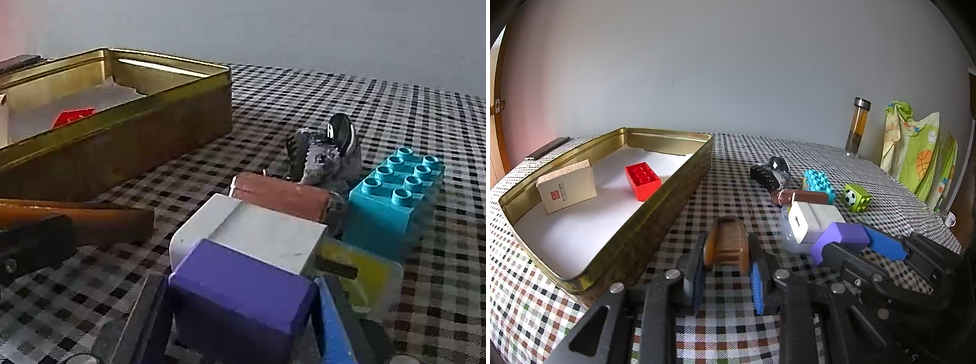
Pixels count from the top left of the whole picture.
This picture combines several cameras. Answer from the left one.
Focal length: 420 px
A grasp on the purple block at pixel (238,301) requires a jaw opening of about thirty-eight millimetres.
